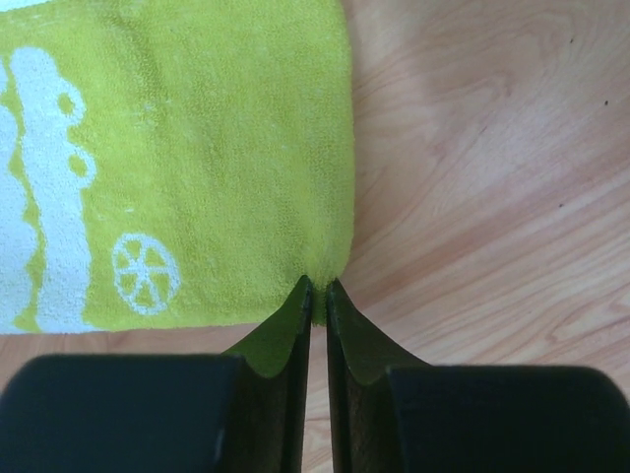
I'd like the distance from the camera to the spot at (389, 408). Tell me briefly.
Close to 0.032 m.

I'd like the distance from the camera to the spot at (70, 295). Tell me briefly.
Close to 0.155 m.

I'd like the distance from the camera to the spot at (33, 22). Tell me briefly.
Close to 0.126 m.

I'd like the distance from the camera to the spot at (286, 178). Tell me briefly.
Close to 0.133 m.

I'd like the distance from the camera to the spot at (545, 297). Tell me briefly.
Close to 0.142 m.

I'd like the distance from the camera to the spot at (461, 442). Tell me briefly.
Close to 0.029 m.

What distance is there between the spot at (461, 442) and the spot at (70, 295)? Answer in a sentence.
That's roughly 0.170 m.

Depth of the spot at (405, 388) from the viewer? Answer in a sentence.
It's roughly 0.032 m from the lens.

